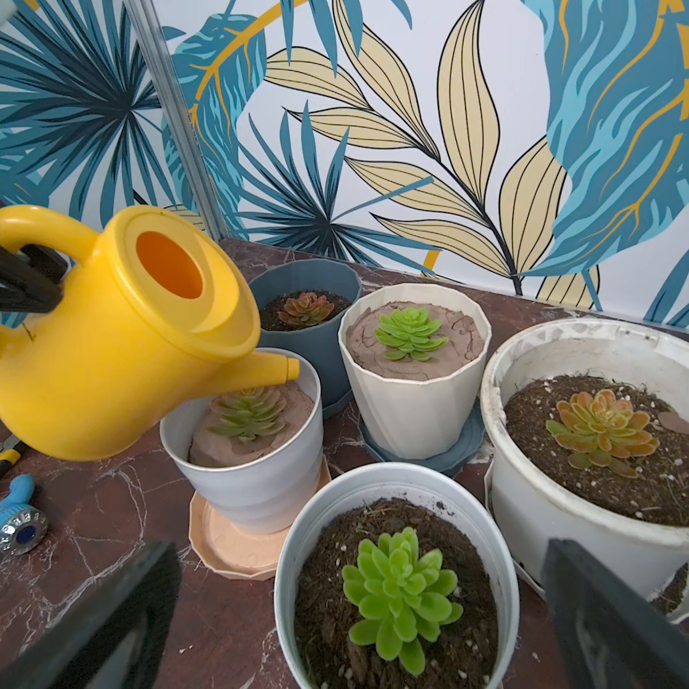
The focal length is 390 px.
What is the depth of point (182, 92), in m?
0.739
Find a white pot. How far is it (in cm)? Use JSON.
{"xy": [626, 352], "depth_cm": 30.1}
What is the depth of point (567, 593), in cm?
8.6
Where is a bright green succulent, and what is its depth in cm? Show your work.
Location: (404, 331)
Opposite edges: (387, 345), (440, 321)
Apparent size = √((440 - 387)² + (345 - 321)²) = 58 px
True size ≈ 5.3 cm
Depth = focal length × true size / apparent size = 390 × 5.3 / 58 = 35.6 cm
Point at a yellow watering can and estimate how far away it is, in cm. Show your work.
Location: (147, 336)
Opposite edges: (69, 217), (155, 423)
Apparent size = √((155 - 69)² + (423 - 217)²) = 223 px
True size ≈ 11.0 cm
Depth = focal length × true size / apparent size = 390 × 11.0 / 223 = 19.2 cm
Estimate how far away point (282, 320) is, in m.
0.426
